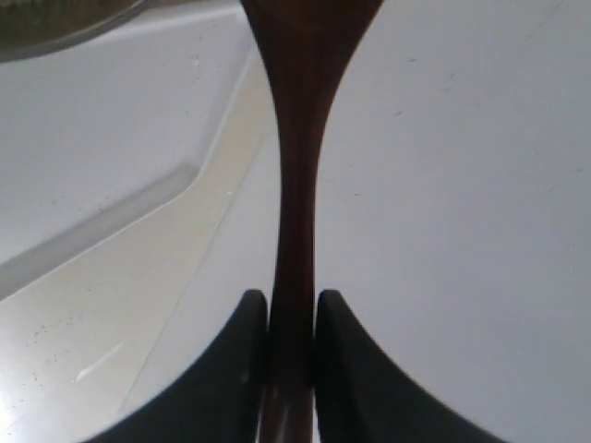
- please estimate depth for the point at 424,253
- 454 millimetres
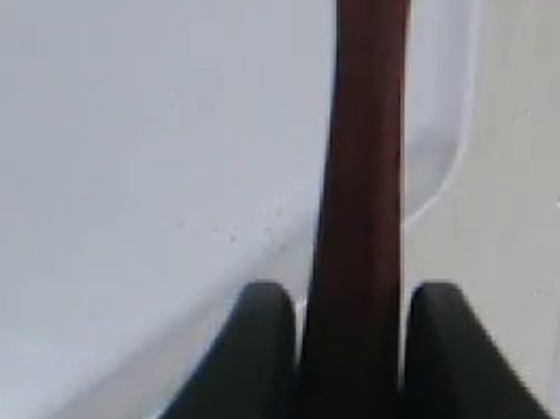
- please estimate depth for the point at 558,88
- 503 millimetres
